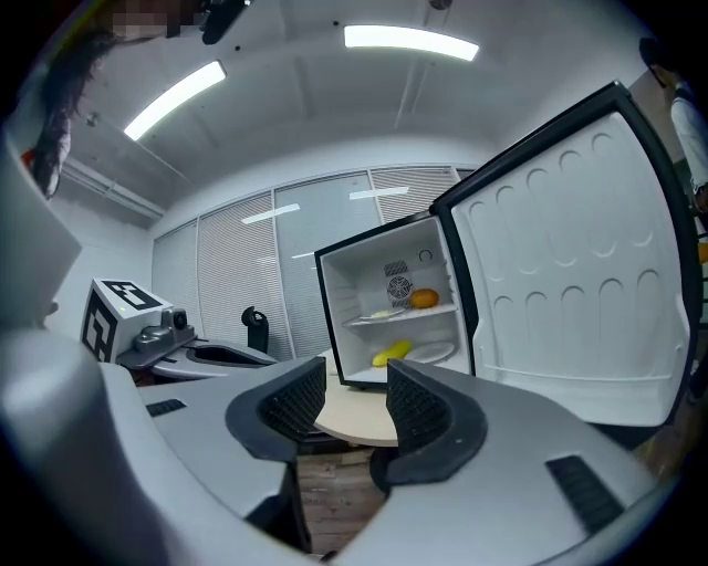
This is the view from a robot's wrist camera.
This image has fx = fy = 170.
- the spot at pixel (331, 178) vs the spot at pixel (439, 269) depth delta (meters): 1.12
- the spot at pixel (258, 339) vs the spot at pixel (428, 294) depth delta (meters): 0.68
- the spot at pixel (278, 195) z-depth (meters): 1.63
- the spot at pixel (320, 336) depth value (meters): 1.47
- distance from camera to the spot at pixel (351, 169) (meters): 1.66
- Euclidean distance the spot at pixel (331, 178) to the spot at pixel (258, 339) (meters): 1.74
